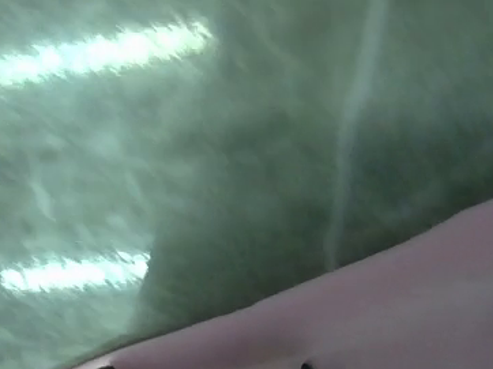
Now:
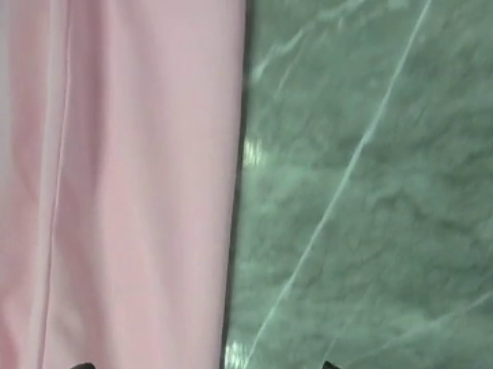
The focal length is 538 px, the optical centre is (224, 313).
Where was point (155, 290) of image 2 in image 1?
out of view
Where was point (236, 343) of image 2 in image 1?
out of view
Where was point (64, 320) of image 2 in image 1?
out of view
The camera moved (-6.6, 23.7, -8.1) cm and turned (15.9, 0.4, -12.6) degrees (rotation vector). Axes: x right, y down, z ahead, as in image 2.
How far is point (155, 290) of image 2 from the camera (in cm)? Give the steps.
In image 1: out of view, so can't triangulate
Estimated depth ≈ 27.7 cm
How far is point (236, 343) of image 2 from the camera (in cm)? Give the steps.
In image 1: out of view, so can't triangulate
Estimated depth ≈ 27.6 cm
